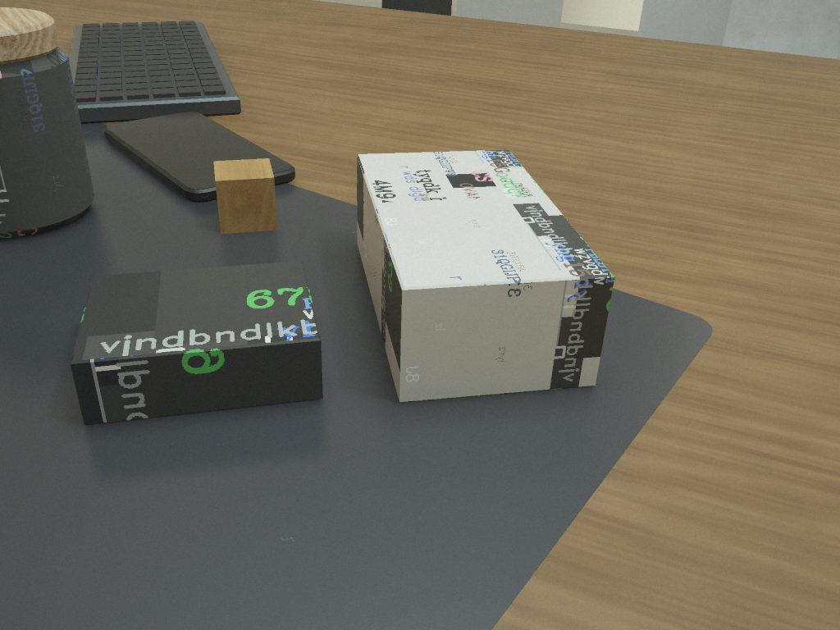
* **less depth (the box at [477, 276] vs the cube at [245, 195]):** box
* **nearer item, the phone at [189, 151] vs the spot at pixel [67, 108]:** spot at pixel [67, 108]
* **nearer the camera, the spot at pixel [582, 89] or the spot at pixel [164, 14]:** spot at pixel [582, 89]
* **the spot at pixel [787, 274] observed depth (cm):** 41.2
